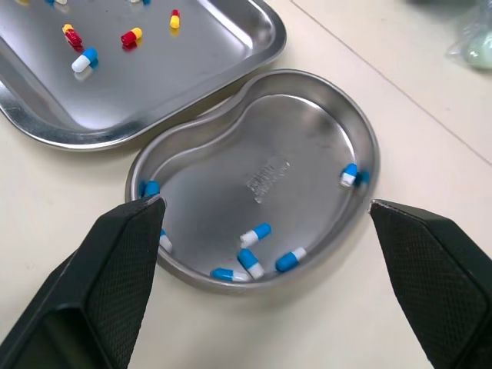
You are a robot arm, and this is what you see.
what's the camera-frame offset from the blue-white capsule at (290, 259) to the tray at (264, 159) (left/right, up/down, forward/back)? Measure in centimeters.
1.3 cm to the left, then 6.1 cm up, then 4.1 cm forward.
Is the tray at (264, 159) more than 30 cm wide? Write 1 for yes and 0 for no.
0
